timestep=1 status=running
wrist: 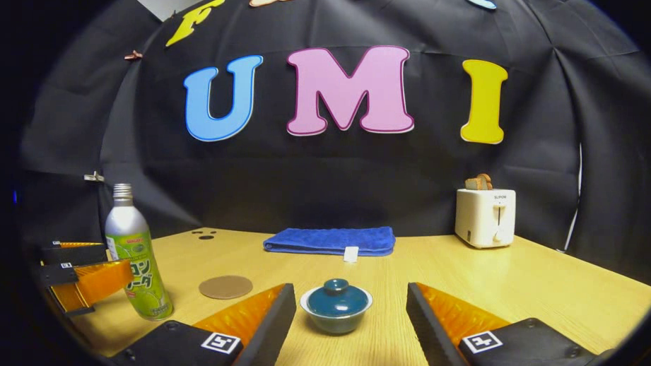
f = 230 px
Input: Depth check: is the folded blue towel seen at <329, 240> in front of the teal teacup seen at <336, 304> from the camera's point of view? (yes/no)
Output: no
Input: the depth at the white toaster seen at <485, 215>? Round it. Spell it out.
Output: forty-five centimetres
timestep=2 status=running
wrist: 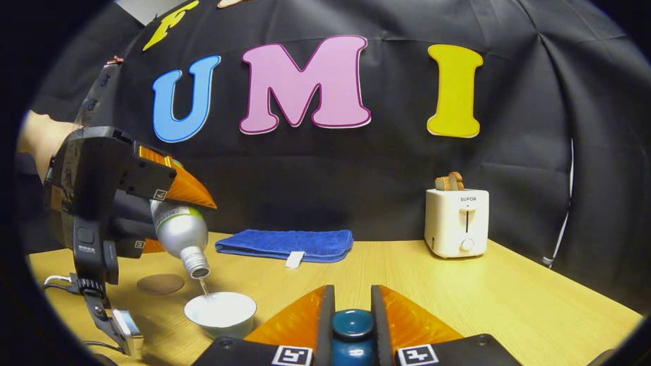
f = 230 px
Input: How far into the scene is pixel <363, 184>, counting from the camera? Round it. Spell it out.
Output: sixty-two centimetres
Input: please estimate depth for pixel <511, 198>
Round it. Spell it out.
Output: forty-eight centimetres
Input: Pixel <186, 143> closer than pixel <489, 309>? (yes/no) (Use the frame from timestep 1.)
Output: no
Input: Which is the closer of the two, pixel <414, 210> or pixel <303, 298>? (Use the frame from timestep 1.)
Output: pixel <303, 298>
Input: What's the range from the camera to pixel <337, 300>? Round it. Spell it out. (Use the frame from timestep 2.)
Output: thirty centimetres
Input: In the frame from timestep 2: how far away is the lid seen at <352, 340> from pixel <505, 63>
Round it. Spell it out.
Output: eighty-two centimetres
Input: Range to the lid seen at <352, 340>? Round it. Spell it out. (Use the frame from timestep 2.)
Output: eight centimetres
